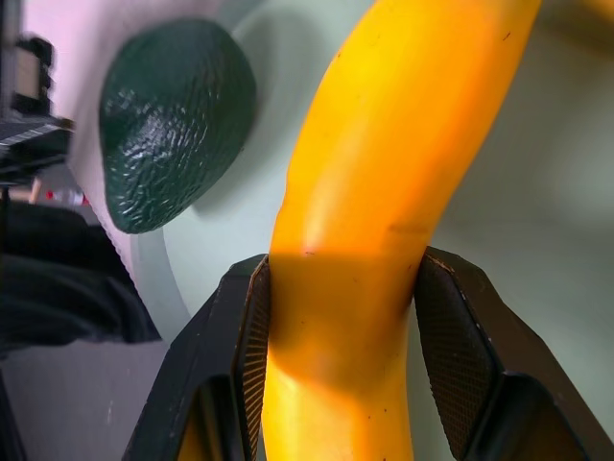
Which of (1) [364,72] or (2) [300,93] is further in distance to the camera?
(2) [300,93]

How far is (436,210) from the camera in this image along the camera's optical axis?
0.080 meters

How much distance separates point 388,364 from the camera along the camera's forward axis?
87mm

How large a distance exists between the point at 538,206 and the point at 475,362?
5.5 cm

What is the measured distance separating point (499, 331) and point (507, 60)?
53 millimetres

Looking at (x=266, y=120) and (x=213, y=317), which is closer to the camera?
(x=213, y=317)

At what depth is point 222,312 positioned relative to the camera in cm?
7.0

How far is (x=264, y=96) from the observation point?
0.157 m

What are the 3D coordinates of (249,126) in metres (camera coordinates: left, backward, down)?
(0.021, -0.154, -0.042)

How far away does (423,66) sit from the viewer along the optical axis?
73 mm

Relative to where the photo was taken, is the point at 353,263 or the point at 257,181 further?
the point at 257,181

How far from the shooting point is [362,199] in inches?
3.04

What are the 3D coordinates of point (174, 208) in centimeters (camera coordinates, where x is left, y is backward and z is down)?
(5.2, -15.3, -0.9)

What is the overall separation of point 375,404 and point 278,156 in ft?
0.329

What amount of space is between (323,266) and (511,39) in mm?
59

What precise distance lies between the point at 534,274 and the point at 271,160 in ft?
0.334

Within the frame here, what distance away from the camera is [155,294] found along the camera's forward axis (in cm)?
18.9

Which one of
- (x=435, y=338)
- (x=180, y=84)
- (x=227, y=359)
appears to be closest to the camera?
(x=227, y=359)

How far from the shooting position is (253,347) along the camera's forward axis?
2.76 inches

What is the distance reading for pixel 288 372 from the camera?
0.294 feet

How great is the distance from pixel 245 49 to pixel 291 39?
1.00 inches

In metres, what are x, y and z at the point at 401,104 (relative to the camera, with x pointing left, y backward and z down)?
(-0.020, -0.074, -0.025)

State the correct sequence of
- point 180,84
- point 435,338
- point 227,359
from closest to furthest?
point 227,359 → point 435,338 → point 180,84
